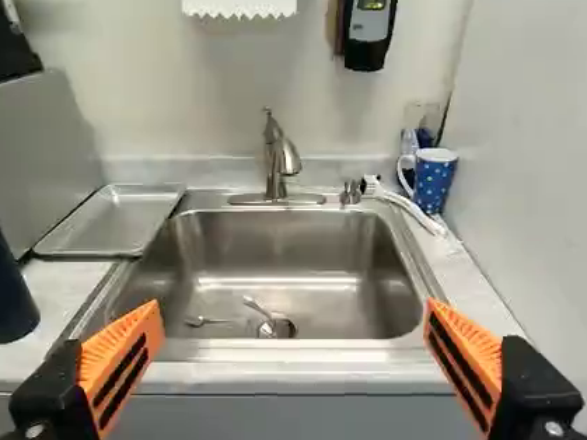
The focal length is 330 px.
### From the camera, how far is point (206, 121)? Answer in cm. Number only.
84.4

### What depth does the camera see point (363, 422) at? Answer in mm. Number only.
476

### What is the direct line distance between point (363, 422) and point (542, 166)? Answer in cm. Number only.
44.5

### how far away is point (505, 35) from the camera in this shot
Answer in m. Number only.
0.559

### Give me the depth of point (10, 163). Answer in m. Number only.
0.593

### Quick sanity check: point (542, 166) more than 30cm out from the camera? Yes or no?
Yes

